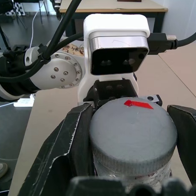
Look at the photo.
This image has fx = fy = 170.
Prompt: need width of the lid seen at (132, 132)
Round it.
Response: About 0.04 metres.

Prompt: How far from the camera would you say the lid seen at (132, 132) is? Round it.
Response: About 0.08 metres from the camera.

